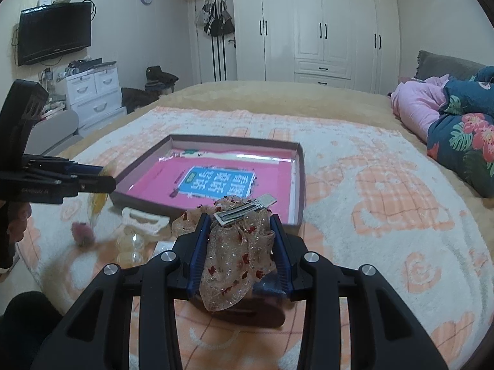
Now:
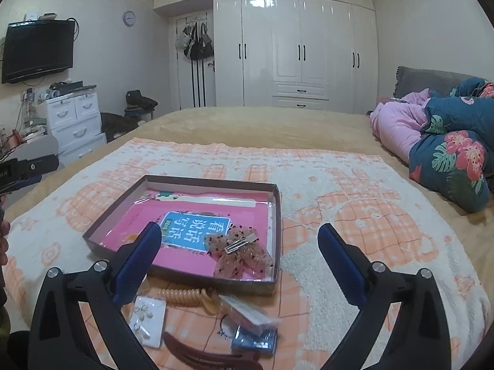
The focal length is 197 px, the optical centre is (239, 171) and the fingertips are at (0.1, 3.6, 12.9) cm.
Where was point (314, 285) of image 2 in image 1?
[337, 236]
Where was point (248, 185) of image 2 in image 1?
[272, 143]
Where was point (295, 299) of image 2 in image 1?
[318, 248]
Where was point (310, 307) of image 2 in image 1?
[333, 256]
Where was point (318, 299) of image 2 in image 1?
[341, 249]
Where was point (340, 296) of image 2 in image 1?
[363, 249]
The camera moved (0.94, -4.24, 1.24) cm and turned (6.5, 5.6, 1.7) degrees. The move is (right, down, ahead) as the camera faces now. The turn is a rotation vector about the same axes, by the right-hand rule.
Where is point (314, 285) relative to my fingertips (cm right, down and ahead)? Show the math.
Same point in image 1: (337, 236)
Lens distortion: too large to triangulate
Depth ≈ 21.0 cm
Right of the camera ≈ 9.7 cm
Down from the camera ≈ 14.8 cm
Offset = (right, down, depth) − fingertips = (9.7, 14.8, 21.0) − (0.1, 3.6, 12.9) = (9.6, 11.2, 8.1) cm
Between the fingers? no
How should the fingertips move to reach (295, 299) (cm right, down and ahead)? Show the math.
Same point in image 1: (318, 248)
Lens distortion: too large to triangulate
Depth ≈ 19.6 cm
Right of the camera ≈ 6.8 cm
Down from the camera ≈ 15.8 cm
Offset = (right, down, depth) − fingertips = (6.8, 15.8, 19.6) − (0.1, 3.6, 12.9) = (6.7, 12.2, 6.7) cm
Between the fingers? no
